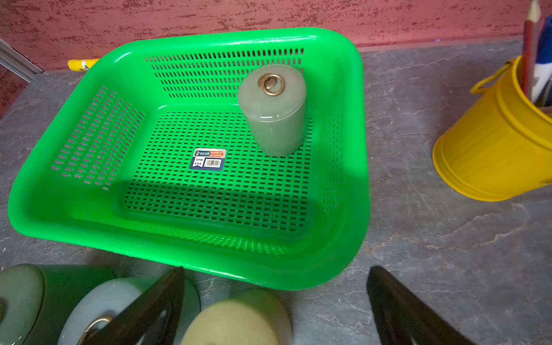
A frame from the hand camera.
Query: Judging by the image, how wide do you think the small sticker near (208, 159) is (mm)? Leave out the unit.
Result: 33
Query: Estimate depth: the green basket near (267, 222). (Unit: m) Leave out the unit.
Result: 0.254
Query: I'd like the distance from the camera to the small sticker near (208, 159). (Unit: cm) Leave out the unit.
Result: 30.0
